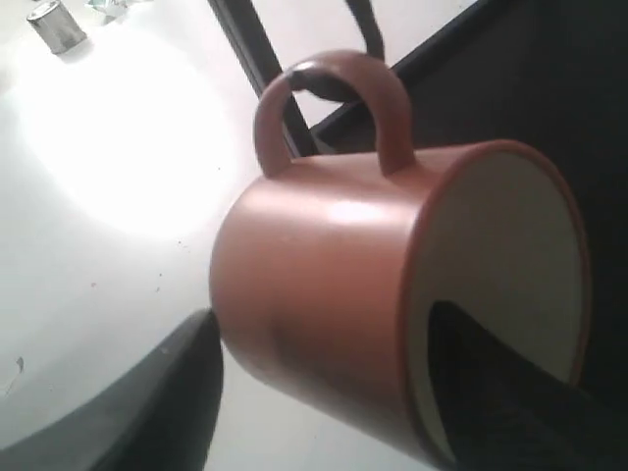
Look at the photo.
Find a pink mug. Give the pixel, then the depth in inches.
(314, 285), 4.5 inches
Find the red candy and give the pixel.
can't see any red candy
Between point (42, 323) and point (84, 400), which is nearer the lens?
point (84, 400)
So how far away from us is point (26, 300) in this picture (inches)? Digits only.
20.7
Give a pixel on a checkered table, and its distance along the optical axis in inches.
not in frame
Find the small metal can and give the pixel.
(58, 26)
